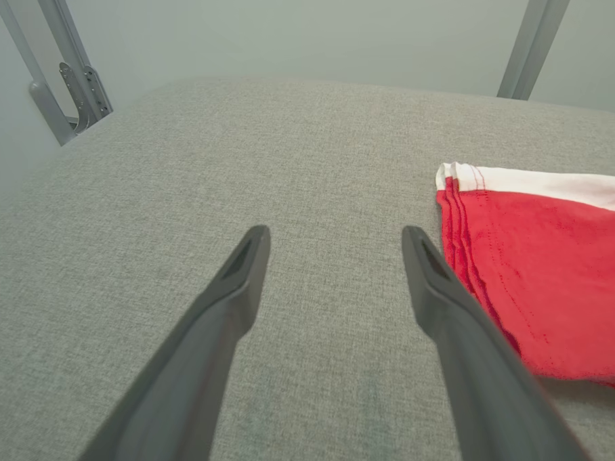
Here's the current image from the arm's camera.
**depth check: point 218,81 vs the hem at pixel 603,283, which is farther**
My answer is point 218,81.

